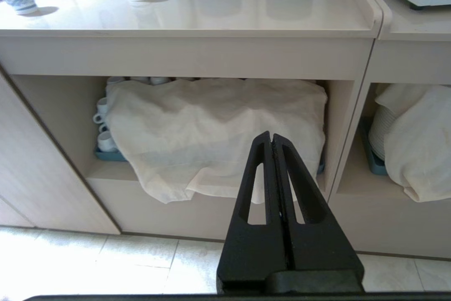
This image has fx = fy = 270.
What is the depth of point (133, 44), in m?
0.550
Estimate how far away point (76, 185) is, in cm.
92.6
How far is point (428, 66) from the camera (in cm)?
52.1
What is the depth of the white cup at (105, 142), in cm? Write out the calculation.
Actual size ≈ 7.3 cm
Endpoints: (100, 133), (110, 151)
Apparent size = √((110 - 100)² + (151 - 133)²) = 21 px
Depth = focal length · actual size / apparent size = 270 · 7.3 / 21 = 93.9 cm
